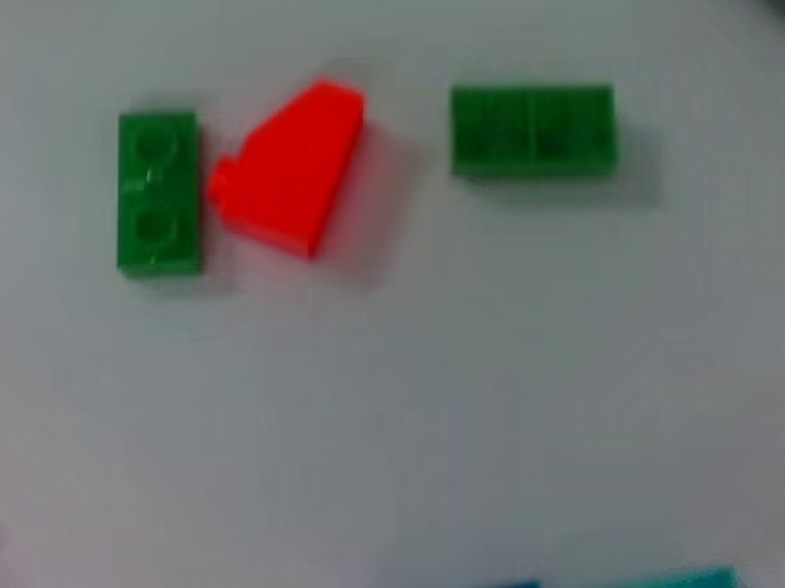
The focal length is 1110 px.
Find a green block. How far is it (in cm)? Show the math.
Pixel: (159, 190)
Opposite edges: (159, 111), (159, 275)
Span in pixels = 275 - 111 = 164 px
Actual span ≈ 3.3 cm
Depth = focal length × actual span / span in pixels = 1110 × 3.3 / 164 = 22.3 cm
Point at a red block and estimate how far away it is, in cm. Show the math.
Pixel: (290, 166)
Opposite edges: (253, 239), (315, 81)
Span in pixels = √((315 - 253)² + (239 - 81)²) = 170 px
Actual span ≈ 3.4 cm
Depth = focal length × actual span / span in pixels = 1110 × 3.4 / 170 = 22.2 cm
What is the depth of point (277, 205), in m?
0.214
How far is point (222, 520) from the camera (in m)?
0.214
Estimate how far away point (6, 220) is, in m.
0.231
